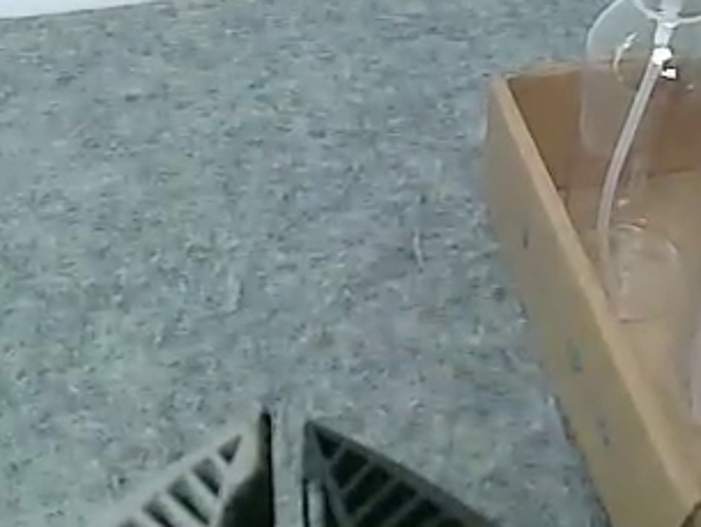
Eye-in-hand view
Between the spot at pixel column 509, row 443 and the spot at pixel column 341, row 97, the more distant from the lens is the spot at pixel column 341, row 97.
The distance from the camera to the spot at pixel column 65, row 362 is 29.1 cm.
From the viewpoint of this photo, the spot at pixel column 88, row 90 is 37.3 cm away.
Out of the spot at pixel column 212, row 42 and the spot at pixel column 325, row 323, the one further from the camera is the spot at pixel column 212, row 42.
